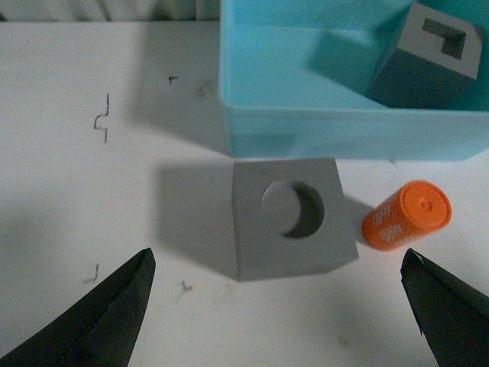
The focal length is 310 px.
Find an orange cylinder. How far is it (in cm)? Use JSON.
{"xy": [418, 210], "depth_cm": 25.2}
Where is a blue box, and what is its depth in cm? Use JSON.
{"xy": [299, 59], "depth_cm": 42.0}
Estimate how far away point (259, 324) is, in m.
0.28
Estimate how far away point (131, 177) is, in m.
0.34
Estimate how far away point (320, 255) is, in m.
0.23
